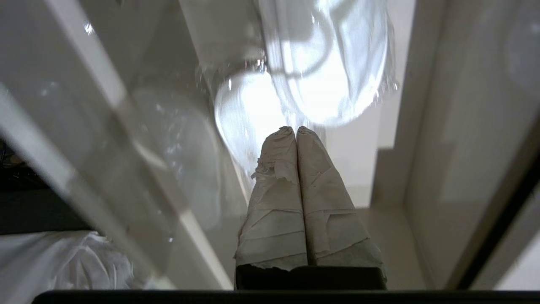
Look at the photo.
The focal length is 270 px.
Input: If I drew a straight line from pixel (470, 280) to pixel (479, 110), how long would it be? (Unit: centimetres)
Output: approximately 17.7 centimetres
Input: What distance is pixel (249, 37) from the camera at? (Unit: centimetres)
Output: approximately 28.2 centimetres
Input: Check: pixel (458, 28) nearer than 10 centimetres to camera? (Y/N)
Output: N
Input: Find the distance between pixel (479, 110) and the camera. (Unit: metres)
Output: approximately 0.246 metres
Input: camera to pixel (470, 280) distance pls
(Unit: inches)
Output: approximately 11.1 inches
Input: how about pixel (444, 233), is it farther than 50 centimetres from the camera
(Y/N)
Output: N
